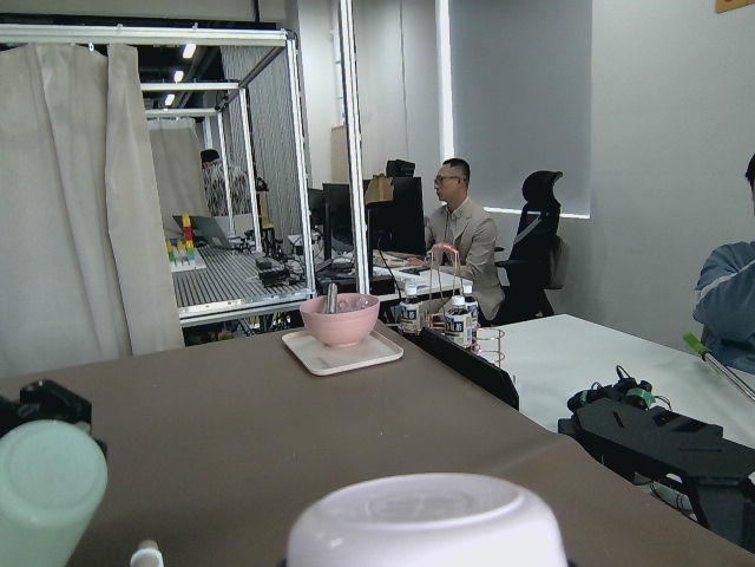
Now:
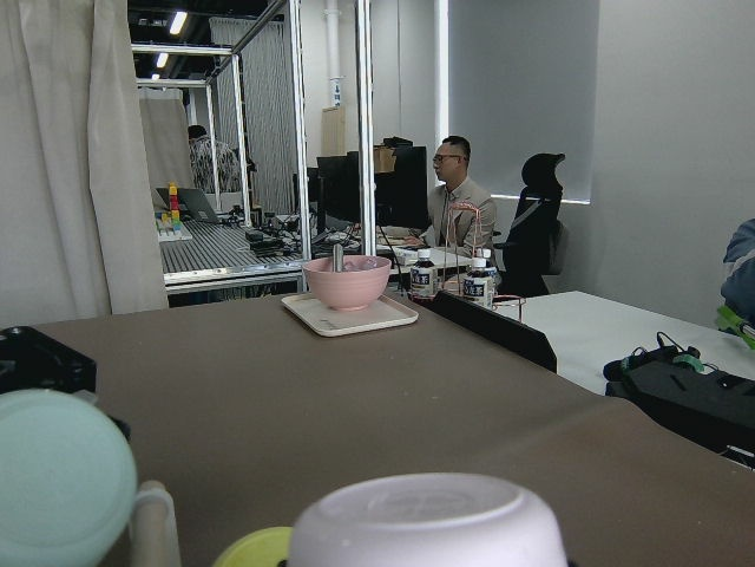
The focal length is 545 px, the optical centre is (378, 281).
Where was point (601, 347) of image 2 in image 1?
[574, 376]
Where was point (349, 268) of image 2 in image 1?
[342, 307]
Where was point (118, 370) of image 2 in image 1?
[135, 413]
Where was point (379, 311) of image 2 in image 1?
[369, 347]
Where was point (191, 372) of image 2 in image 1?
[198, 414]
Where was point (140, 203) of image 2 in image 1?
[155, 244]
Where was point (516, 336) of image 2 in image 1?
[483, 374]
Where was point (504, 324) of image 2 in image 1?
[474, 362]
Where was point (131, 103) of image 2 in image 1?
[144, 150]
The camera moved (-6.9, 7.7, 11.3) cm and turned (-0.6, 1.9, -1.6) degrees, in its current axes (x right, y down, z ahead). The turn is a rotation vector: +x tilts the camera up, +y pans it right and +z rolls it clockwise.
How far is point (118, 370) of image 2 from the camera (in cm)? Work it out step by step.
Same point in image 1: (135, 413)
Lens distortion: small
With the camera's turn undone = (135, 413) rotated by (0.6, -1.9, 1.6) degrees = (110, 402)
Disparity in y = 402 - 370 = 32 px
Pixels from centre = 402 - 281 = 121 px
Depth = (focal length × move down - pixels from centre × move ahead) / disparity = (545 × 7.7 - 121 × 11.3) / 32 = (4196.5 - 1367.3) / 32 = 2829.2 / 32 = 88.4 cm
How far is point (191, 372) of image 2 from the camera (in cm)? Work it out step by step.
Same point in image 1: (198, 414)
Lens distortion: small
With the camera's turn undone = (198, 414) rotated by (0.6, -1.9, 1.6) degrees = (175, 404)
Disparity in y = 404 - 372 = 32 px
Pixels from centre = 404 - 281 = 123 px
Depth = (focal length × move down - pixels from centre × move ahead) / disparity = (545 × 7.7 - 123 × 11.3) / 32 = (4196.5 - 1389.9) / 32 = 2806.6 / 32 = 87.7 cm
